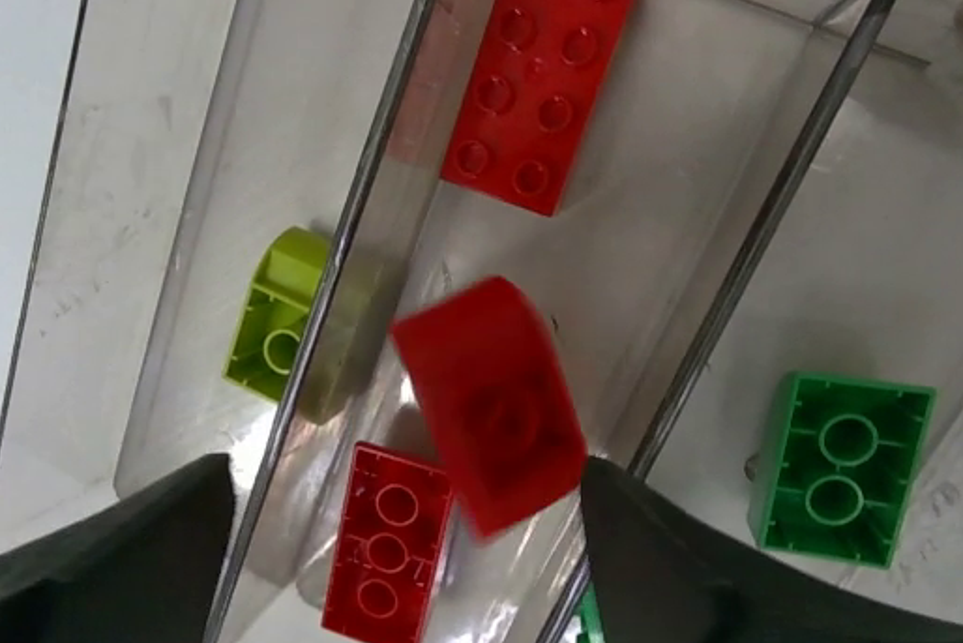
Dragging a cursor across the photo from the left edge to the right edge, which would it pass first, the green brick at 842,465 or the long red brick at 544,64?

the long red brick

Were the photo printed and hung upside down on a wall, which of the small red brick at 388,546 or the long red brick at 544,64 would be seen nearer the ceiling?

the small red brick

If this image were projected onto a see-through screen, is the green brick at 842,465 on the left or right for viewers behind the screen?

left

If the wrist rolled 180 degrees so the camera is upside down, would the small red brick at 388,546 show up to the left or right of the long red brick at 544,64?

right

